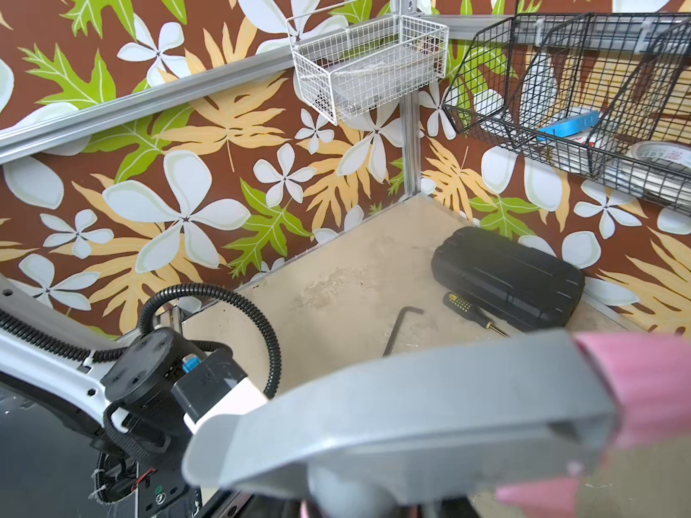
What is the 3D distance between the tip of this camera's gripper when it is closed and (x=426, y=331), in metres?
0.486

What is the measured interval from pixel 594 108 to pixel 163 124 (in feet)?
2.304

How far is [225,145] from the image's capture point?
23.81 inches

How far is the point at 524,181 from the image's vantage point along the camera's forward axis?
575 mm

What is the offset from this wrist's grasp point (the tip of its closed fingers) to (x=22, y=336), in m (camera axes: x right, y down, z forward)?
(-0.275, 0.010, 0.160)

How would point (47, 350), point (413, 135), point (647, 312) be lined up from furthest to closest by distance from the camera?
1. point (413, 135)
2. point (647, 312)
3. point (47, 350)

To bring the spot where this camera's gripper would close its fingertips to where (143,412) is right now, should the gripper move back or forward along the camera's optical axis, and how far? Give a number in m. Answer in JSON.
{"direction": "forward", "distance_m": 0.126}

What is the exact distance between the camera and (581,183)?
47.9 centimetres

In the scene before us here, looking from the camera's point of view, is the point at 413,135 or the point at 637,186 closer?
the point at 637,186

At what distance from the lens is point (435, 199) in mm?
861

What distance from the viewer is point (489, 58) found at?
1.713ft

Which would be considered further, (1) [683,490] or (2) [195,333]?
(2) [195,333]

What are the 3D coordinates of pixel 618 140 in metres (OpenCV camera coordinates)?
(0.374, -0.151, 0.381)

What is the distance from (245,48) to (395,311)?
54.4 centimetres

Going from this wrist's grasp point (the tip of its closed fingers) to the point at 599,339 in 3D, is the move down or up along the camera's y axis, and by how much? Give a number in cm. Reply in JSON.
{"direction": "up", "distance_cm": 3.5}

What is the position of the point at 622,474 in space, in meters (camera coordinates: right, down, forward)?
(0.353, 0.256, 0.355)

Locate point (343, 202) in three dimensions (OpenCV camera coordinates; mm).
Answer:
(-4, -151, 827)

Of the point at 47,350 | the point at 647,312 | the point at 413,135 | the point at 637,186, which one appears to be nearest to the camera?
the point at 47,350

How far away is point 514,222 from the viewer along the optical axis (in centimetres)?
64.1

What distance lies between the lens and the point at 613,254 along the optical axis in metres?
0.482

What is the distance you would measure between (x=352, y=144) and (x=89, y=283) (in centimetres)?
64.3

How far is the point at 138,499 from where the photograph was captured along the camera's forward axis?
45.5 centimetres

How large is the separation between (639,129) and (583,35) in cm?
13.7

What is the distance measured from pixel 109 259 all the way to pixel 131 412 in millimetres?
518

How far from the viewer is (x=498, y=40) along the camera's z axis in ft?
1.551

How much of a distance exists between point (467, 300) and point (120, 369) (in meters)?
0.523

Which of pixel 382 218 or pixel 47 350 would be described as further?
pixel 382 218
